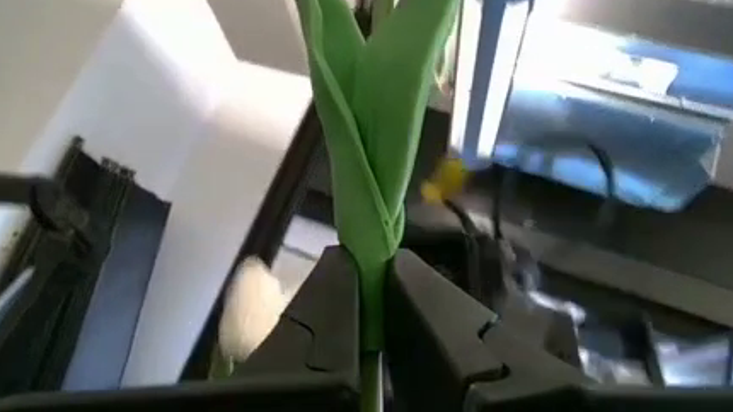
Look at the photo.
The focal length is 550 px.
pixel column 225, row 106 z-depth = 145 in
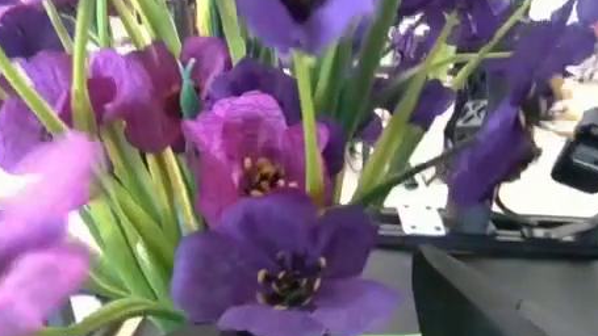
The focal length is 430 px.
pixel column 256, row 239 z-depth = 3 in
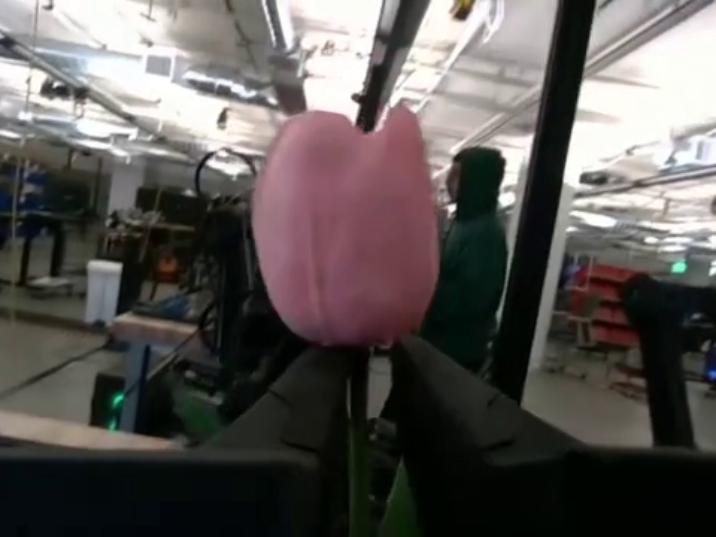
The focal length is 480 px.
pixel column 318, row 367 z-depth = 3 in
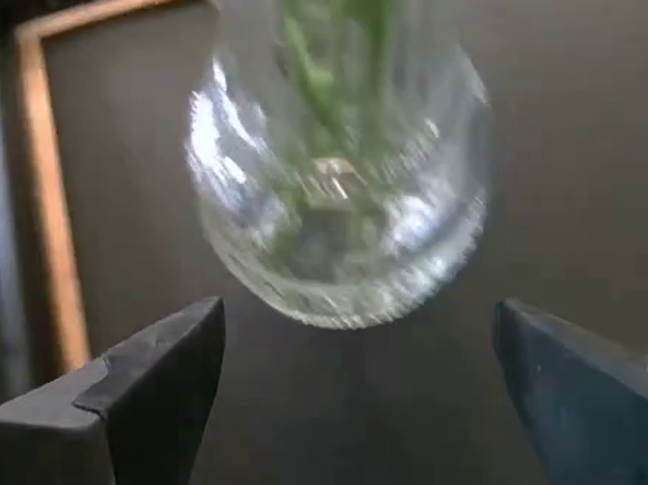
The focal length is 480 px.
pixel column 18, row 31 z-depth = 8 in
